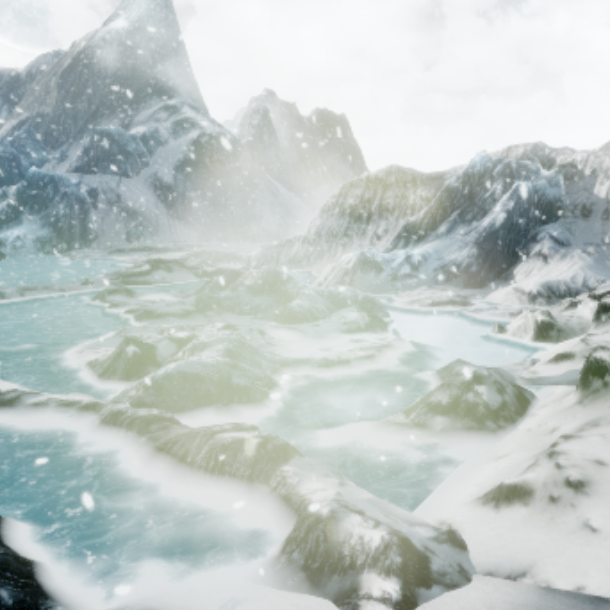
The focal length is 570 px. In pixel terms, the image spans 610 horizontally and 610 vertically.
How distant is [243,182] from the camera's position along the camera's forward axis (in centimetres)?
5050

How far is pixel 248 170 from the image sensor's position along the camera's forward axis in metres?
52.3

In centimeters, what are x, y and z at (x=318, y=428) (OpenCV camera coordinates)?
(18, 148, 744)

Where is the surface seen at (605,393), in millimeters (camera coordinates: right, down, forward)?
(3365, 946, 6495)

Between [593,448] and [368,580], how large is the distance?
2.37 meters

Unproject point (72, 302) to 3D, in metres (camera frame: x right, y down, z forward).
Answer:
(-7.27, -0.21, 18.33)

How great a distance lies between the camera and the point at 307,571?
4.24 meters

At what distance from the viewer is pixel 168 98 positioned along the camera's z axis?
59.4 meters

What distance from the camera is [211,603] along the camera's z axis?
4112mm

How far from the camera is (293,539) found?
455cm

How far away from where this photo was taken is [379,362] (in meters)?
9.97

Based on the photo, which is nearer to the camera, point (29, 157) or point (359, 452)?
point (359, 452)

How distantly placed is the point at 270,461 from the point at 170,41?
73.8m

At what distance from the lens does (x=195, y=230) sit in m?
45.7

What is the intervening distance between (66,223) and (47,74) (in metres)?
36.9

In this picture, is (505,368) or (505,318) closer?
(505,368)

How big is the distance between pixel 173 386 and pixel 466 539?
440cm

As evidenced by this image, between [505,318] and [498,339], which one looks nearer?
[498,339]

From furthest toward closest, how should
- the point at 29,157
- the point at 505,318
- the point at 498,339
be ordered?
1. the point at 29,157
2. the point at 505,318
3. the point at 498,339

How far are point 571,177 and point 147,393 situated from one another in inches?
828

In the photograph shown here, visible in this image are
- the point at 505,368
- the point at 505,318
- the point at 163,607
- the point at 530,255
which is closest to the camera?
the point at 163,607

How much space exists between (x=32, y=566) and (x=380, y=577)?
2.43 metres

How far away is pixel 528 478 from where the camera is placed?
4782mm
